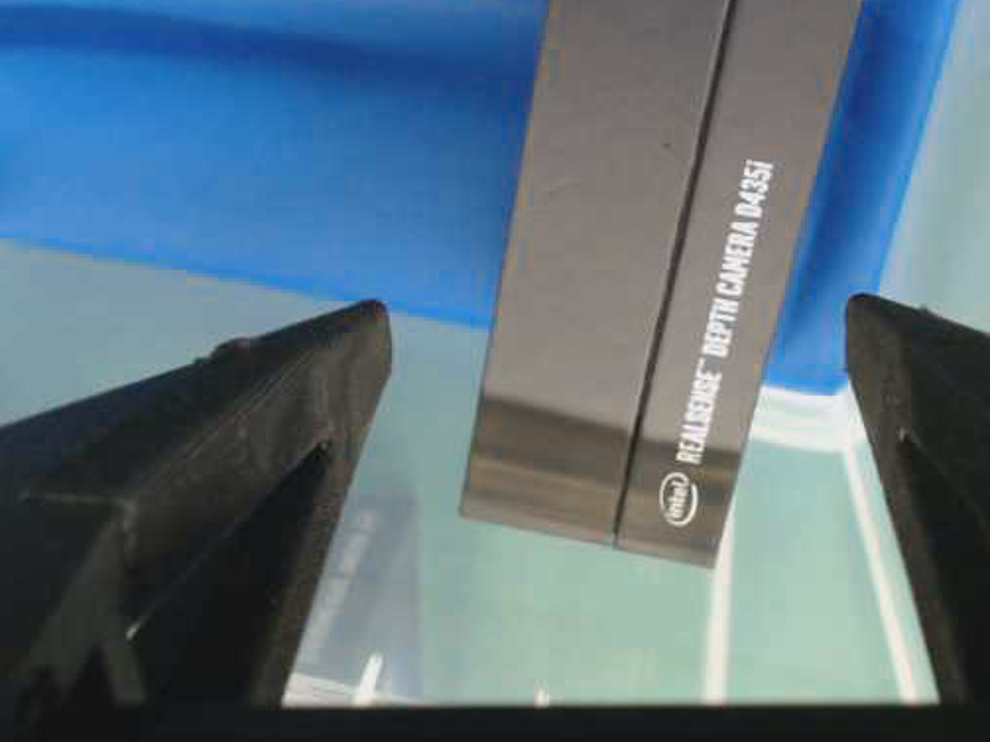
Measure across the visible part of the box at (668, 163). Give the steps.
Actual size ≈ 5.2 cm
Endpoints: (527, 135), (811, 192)
Size in the image = √((811 − 527)² + (192 − 135)²) = 290 px
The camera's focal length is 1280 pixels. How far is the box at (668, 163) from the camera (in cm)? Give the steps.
Depth = focal length × actual size ÷ size in the image = 1280 × 5.2 ÷ 290 = 23.0 cm
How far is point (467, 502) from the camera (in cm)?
25.0
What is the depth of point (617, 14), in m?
0.221
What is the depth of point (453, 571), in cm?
38.9
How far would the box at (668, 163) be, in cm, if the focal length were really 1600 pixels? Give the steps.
Depth = focal length × actual size ÷ size in the image = 1600 × 5.2 ÷ 290 = 28.7 cm
